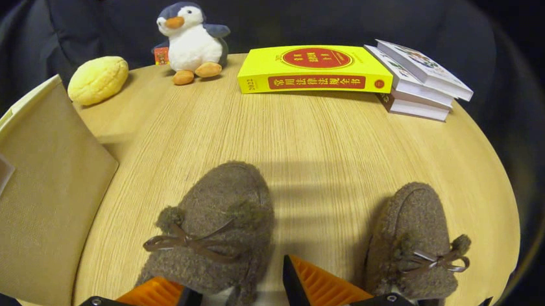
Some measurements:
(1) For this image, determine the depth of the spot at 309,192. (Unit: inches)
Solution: 8.9 inches.
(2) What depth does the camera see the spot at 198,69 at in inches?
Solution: Approximately 15.5 inches.
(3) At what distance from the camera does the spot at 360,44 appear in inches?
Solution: I'd estimate 20.9 inches.
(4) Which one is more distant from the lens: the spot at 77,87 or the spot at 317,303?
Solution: The spot at 77,87, it's more distant.
